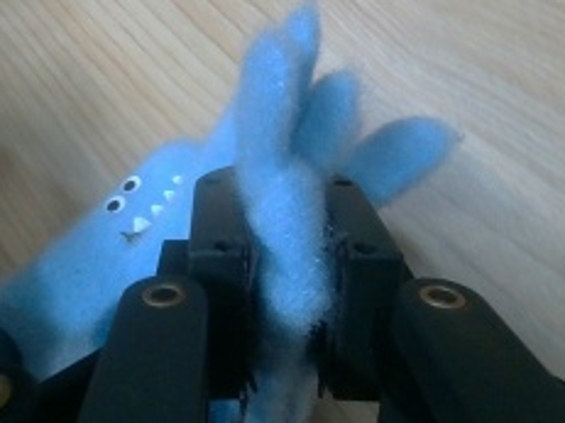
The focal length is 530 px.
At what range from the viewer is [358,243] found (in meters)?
0.079

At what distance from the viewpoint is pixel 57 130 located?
0.177 m

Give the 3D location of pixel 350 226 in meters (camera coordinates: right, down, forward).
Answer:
(0.010, 0.002, 0.084)

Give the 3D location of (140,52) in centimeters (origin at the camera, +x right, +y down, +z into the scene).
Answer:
(-5.0, -5.6, 18.2)

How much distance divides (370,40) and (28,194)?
0.121m

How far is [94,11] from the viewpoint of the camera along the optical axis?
19.5cm

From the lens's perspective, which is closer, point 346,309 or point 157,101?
point 346,309

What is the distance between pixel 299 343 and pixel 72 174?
117 millimetres

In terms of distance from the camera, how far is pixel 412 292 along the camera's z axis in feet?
0.245

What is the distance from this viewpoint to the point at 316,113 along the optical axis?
0.120 metres

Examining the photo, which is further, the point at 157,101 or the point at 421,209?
the point at 157,101

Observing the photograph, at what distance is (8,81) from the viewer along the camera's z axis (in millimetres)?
191

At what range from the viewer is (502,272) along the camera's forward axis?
0.134 metres

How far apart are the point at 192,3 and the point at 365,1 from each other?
2.40 inches

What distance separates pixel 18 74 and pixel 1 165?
0.039 metres

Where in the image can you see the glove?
[155,228]

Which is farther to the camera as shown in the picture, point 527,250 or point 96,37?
point 96,37

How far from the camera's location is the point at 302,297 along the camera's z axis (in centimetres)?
8.1
